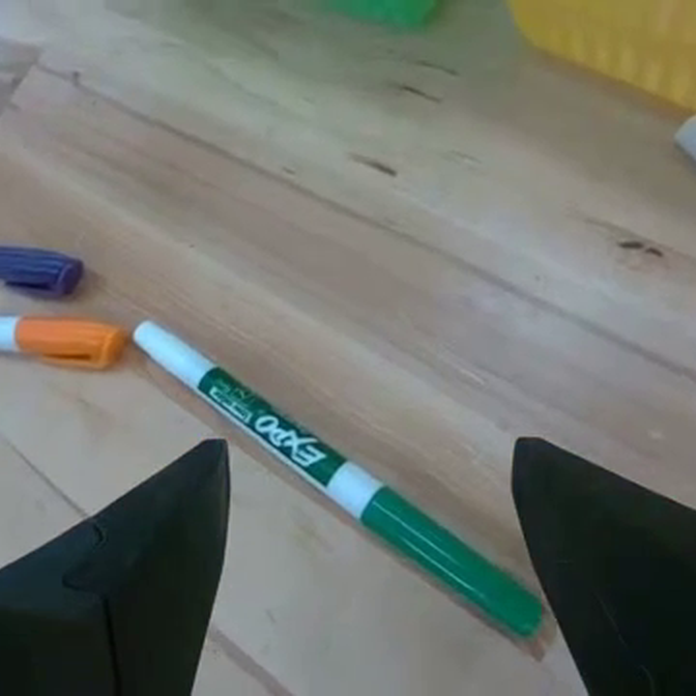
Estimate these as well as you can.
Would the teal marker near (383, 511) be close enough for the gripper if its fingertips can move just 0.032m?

No

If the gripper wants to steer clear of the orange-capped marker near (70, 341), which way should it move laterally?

Right

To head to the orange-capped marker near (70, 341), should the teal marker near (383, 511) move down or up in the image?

Up

